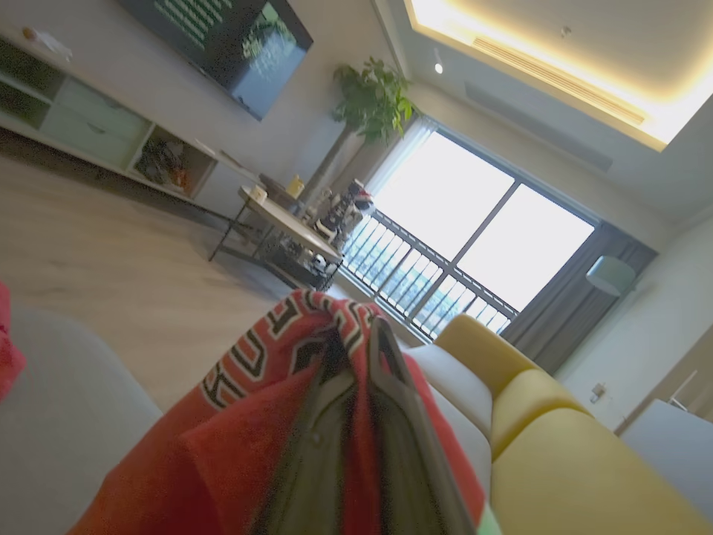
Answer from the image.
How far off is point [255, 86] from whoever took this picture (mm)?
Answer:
I'd estimate 2429 mm.
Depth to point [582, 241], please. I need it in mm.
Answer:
About 3243 mm from the camera.
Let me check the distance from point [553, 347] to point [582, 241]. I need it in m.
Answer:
Somewhere around 0.989 m.
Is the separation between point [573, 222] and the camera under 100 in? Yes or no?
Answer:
no
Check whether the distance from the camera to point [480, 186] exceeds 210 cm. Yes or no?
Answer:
yes
